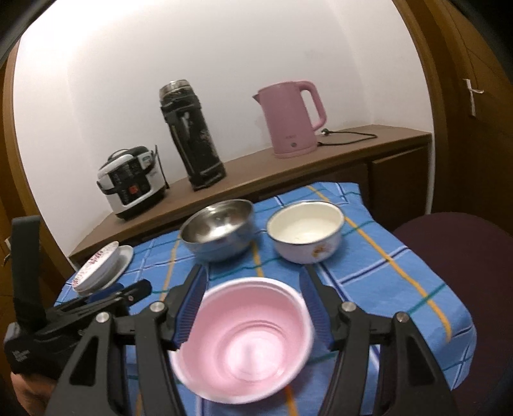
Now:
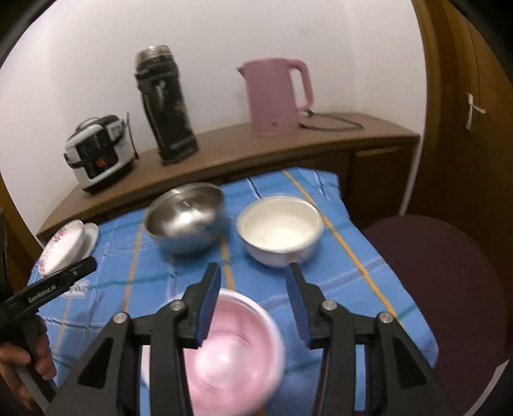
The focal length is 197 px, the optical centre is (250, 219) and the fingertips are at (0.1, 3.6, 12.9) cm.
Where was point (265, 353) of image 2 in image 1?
[297, 342]
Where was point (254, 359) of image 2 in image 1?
[284, 348]
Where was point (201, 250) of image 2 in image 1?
[233, 257]
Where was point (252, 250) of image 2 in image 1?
[281, 249]
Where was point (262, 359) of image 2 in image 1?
[292, 348]
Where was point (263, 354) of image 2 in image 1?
[295, 343]
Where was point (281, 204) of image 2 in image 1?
[305, 208]
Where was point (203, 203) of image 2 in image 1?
[233, 216]
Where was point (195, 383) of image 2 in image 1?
[225, 376]
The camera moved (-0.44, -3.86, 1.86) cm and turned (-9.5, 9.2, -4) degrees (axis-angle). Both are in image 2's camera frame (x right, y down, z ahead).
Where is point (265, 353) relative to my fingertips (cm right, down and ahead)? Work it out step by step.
Same point in image 1: (297, 342)
Lens distortion: too large to triangulate
Estimated depth ~ 13.3 cm
Right of the camera ~ 1.3 cm
Down from the camera ~ 11.0 cm
From the fingertips = (right, down, depth) - fingertips = (1.3, 11.0, 13.3) - (0.1, 3.6, 12.9) = (1.2, 7.4, 0.4) cm
Between the fingers? no
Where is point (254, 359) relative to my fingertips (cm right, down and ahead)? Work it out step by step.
Same point in image 1: (284, 348)
Lens distortion: too large to triangulate
Estimated depth ~ 15.0 cm
Right of the camera ~ 0.4 cm
Down from the camera ~ 13.1 cm
From the fingertips = (right, down, depth) - fingertips = (0.4, 13.1, 15.0) - (0.1, 3.6, 12.9) = (0.3, 9.5, 2.1) cm
Between the fingers? no
